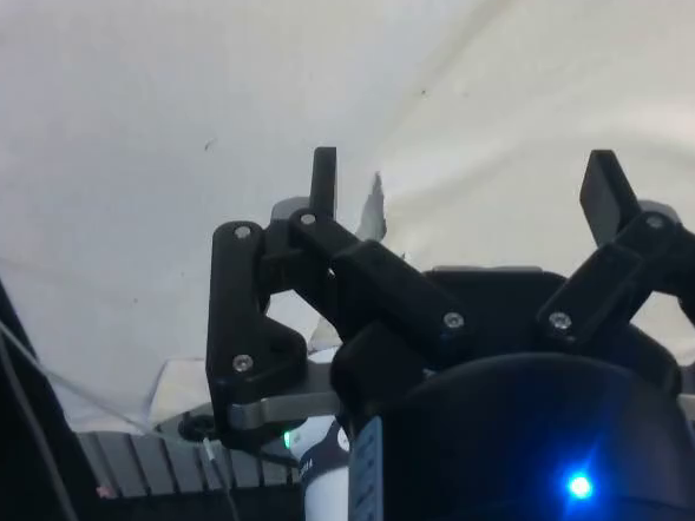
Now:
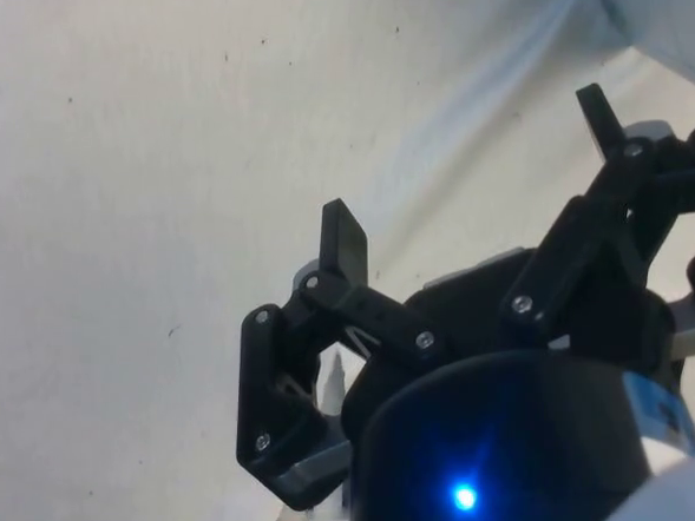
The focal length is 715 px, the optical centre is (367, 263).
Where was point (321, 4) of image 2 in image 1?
out of view
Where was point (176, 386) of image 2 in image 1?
[214, 201]
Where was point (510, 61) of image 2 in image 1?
out of view
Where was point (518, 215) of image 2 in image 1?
[584, 25]
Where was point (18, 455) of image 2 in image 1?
[63, 261]
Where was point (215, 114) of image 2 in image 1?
out of view
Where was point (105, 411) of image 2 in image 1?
[145, 223]
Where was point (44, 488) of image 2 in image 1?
[91, 293]
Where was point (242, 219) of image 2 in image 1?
[278, 24]
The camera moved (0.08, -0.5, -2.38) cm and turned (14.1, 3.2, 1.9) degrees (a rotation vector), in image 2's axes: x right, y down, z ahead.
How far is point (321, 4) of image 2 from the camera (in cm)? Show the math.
In image 1: out of view, so can't triangulate
Depth by eye: about 51.5 cm
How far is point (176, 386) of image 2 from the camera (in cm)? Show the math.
In image 1: (214, 201)
Lens distortion: small
Without the rotation = (214, 201) rotated by (-14.1, -3.2, -1.9) degrees = (171, 384)
Parallax in x = 171 - 176 = -5 px, too small to triangulate
Depth by eye: about 67.1 cm
